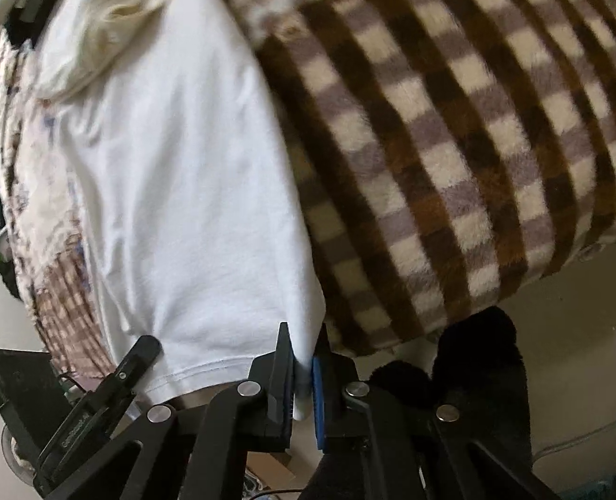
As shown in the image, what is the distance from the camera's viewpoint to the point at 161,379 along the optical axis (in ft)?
0.648

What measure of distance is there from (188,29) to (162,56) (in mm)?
28

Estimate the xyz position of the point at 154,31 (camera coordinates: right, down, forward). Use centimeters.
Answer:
(-10.8, -15.8, 14.0)

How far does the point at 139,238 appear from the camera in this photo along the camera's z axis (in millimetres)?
182

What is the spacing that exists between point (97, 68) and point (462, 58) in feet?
0.820

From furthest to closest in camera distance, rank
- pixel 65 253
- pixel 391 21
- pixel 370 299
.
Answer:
1. pixel 65 253
2. pixel 370 299
3. pixel 391 21

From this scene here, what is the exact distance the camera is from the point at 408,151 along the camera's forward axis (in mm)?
126

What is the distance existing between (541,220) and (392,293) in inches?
3.68

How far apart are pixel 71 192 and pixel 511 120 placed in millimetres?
374

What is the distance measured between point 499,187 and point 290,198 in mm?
101

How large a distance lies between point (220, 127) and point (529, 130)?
0.523 ft

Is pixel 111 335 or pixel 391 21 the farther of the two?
pixel 111 335

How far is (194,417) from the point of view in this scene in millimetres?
69

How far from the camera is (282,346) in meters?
0.106

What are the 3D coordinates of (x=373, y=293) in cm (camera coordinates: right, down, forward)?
(3.6, 2.4, 15.7)

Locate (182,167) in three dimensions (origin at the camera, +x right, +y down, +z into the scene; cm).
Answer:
(-7.5, -5.0, 15.7)

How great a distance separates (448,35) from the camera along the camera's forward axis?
9.8 centimetres

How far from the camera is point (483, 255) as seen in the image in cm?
12.9

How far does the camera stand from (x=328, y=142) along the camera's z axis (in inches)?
5.39

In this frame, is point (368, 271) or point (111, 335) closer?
point (368, 271)

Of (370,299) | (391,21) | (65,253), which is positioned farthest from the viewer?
(65,253)

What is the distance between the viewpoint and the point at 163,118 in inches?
5.96

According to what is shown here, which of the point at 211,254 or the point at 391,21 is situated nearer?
the point at 391,21
